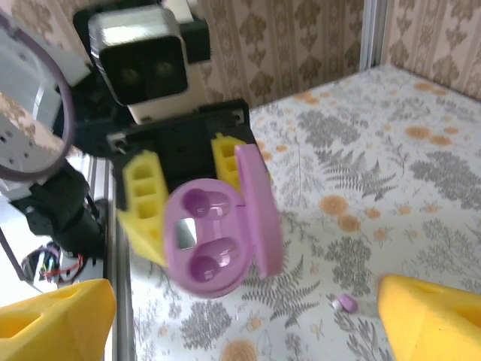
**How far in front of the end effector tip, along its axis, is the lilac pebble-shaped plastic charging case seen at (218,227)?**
0.048 m

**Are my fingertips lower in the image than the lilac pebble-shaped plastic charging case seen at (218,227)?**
yes

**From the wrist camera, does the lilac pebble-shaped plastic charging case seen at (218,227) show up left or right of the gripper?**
left

